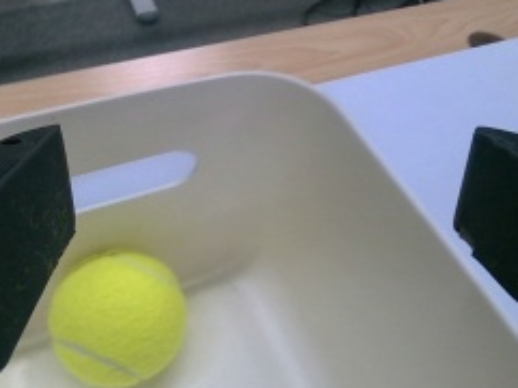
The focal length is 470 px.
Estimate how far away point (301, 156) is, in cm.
20.9
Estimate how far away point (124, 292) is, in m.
0.214
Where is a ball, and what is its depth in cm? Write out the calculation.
Location: (115, 317)
Edge pixels: (48, 319), (186, 319)
Apparent size = 186 - 48 = 138 px
True size ≈ 6.5 cm
Distance = focal length × true size / apparent size = 470 × 6.5 / 138 = 22.1 cm
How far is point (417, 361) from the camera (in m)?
0.179
